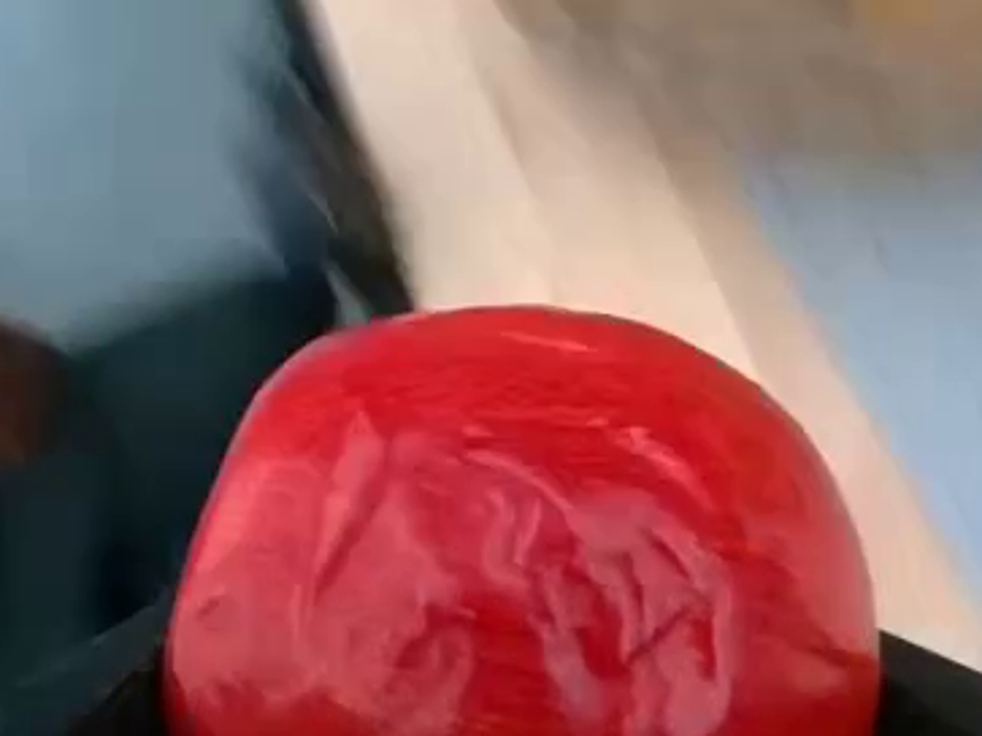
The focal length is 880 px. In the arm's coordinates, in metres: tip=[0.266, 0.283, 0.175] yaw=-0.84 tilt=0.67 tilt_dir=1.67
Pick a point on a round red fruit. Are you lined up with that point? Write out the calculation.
Round red fruit: pixel (526, 615)
Spot straight below the gripper: (495, 618)
Error right in the picture ~ 0.020 m
Error up in the picture ~ 0.005 m
Picture right, in the arm's axes = (cos(yaw), sin(yaw)) = (cos(-0.84), sin(-0.84)) = (0.667, -0.745)
Picture up, in the arm's axes = (-sin(yaw), cos(yaw)) = (0.745, 0.667)
Move = error right * picture right + error up * picture up = 0.020 * (0.667, -0.745) + 0.005 * (0.745, 0.667) = (0.017, -0.012) m
New position = tip + move = (0.266, 0.283) + (0.017, -0.012) = (0.283, 0.271) m
Length of the move = sqrt(0.017**2 + (-0.012)**2) = 0.021 m
Lined up (within 0.02 m)? 0.021 >= 0.02, so no
